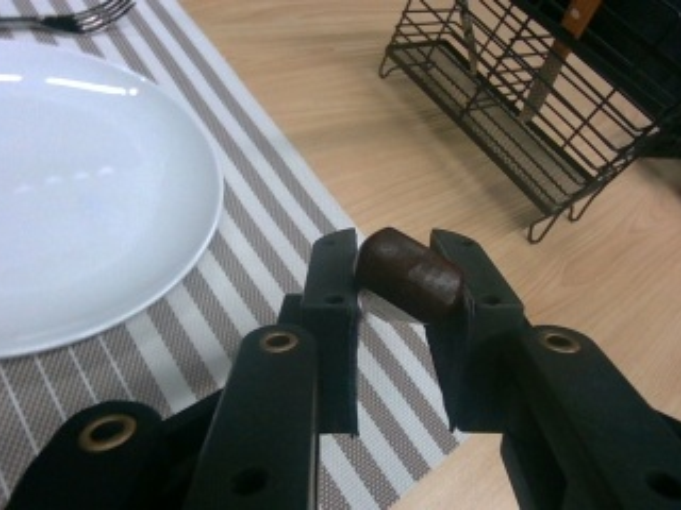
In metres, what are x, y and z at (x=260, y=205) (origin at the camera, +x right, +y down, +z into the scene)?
(-0.050, -0.031, 0.290)

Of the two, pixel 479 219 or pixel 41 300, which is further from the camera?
pixel 479 219

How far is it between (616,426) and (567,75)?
60.9 cm

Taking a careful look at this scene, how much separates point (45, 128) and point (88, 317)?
0.131 m

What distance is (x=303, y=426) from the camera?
0.182 ft

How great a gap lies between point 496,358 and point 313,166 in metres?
0.263

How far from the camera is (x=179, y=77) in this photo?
1.090 feet

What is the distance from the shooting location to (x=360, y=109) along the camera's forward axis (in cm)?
38.2

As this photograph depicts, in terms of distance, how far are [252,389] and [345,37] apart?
439 millimetres

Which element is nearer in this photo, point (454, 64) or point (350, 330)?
point (350, 330)

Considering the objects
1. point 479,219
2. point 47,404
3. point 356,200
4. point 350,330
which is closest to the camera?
point 350,330

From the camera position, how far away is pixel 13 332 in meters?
0.191

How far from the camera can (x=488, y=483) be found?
0.235 metres

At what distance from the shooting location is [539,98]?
0.355 metres

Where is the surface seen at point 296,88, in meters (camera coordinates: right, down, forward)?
(-0.035, -0.133, 0.369)

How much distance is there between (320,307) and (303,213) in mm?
222

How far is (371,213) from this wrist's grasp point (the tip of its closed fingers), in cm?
20.7

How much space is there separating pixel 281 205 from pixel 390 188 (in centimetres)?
8.7

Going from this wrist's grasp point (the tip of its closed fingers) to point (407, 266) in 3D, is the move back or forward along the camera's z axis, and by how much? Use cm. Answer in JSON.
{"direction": "back", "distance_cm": 3.0}

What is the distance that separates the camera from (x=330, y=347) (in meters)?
0.080

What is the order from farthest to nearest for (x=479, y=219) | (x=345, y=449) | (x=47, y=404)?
(x=479, y=219), (x=345, y=449), (x=47, y=404)

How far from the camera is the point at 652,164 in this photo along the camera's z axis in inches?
19.54

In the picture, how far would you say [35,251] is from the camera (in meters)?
0.225

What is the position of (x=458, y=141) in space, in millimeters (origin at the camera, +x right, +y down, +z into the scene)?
(103, -99, 400)

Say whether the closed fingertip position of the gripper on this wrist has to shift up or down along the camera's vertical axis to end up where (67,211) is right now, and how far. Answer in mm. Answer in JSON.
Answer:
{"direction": "up", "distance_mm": 30}

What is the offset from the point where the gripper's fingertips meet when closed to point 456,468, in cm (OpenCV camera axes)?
(4.8, 10.2, 12.1)

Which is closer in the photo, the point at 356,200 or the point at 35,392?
the point at 35,392
